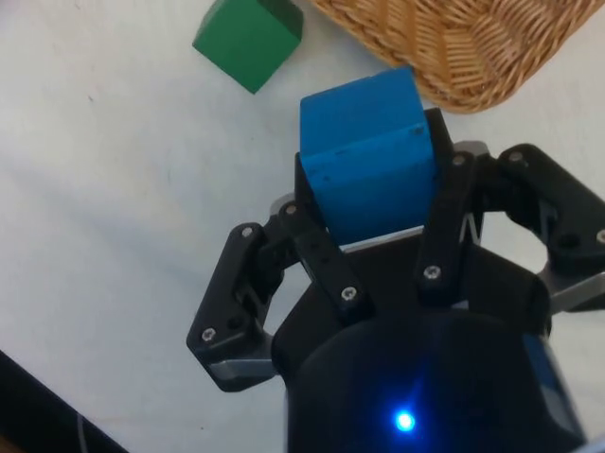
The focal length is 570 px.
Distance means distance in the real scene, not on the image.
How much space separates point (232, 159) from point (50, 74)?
146 millimetres

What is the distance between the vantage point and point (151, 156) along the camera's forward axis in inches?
18.63

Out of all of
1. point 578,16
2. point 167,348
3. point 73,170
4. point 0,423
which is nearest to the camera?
point 578,16

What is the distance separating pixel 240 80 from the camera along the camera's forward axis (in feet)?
1.237

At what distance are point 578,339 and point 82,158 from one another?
51.0 centimetres

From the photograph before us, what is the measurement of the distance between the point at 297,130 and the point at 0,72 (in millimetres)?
224

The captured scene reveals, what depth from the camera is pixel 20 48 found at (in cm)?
41.9

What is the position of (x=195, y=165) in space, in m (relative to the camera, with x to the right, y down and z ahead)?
(-0.088, -0.050, 0.477)

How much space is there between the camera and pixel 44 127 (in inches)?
18.09

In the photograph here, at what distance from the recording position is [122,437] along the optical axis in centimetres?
75.2

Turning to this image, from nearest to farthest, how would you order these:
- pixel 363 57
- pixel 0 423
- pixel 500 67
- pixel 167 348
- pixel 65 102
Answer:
1. pixel 500 67
2. pixel 363 57
3. pixel 65 102
4. pixel 167 348
5. pixel 0 423

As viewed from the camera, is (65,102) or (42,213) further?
(42,213)

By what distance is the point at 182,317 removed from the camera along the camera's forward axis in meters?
0.598

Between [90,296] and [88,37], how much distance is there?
0.274 meters

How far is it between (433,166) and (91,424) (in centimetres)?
69.1

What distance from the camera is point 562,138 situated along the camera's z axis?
44.7 cm

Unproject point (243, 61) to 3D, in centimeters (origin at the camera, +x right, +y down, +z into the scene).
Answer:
(-3.7, -10.4, 36.7)

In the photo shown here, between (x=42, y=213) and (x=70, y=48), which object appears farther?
(x=42, y=213)

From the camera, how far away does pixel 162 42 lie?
1.350 ft

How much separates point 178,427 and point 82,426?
0.123 meters

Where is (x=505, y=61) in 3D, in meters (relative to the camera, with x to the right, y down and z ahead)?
(0.125, -0.101, 0.359)

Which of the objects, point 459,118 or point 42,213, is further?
point 42,213

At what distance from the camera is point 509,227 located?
0.506 metres
